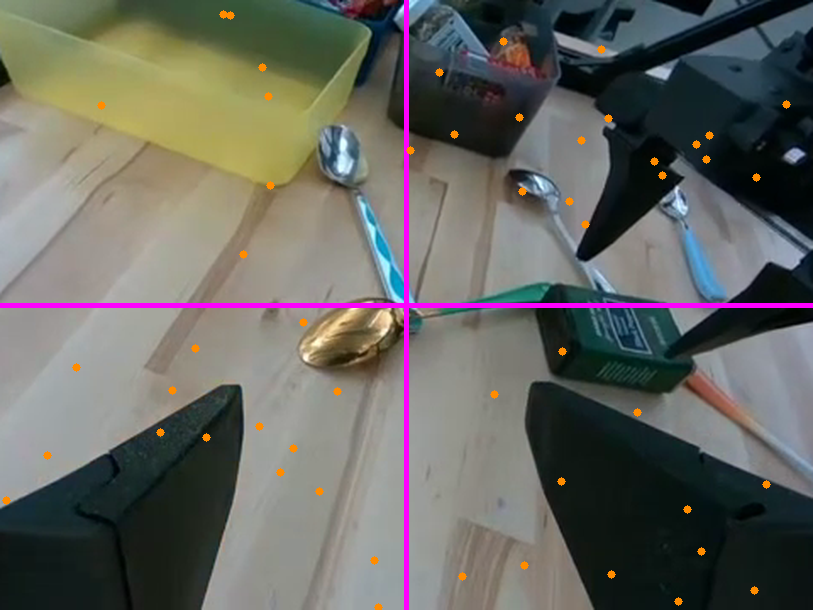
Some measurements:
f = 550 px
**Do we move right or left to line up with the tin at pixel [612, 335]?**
right

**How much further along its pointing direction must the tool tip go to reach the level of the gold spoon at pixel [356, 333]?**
19.9 cm

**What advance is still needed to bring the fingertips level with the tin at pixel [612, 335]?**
21.3 cm

